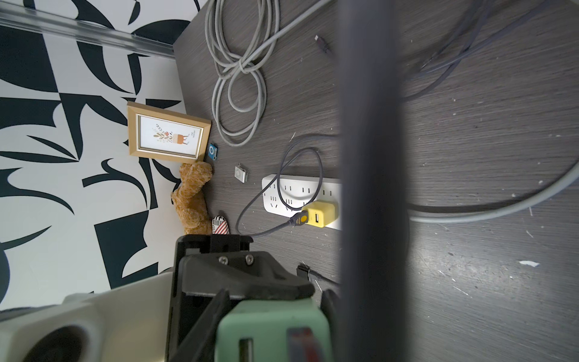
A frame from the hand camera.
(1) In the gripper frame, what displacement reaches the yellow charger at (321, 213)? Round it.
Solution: The fingertips will meet the yellow charger at (321, 213) after a gripper-frame move of 6 cm to the right, 8 cm down and 18 cm forward.
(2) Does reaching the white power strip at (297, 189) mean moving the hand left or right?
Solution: right
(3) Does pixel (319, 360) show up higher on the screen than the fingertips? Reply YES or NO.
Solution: NO.
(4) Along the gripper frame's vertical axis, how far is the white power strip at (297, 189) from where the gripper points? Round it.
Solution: The up/down offset of the white power strip at (297, 189) from the tool axis, in the gripper's own frame, is 9 cm down.
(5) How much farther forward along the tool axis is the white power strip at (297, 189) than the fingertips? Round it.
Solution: 27 cm from the fingertips.
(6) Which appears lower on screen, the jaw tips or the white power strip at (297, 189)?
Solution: In the photo, the jaw tips appear lower than the white power strip at (297, 189).
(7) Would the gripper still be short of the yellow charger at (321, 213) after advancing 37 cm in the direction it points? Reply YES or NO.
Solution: NO
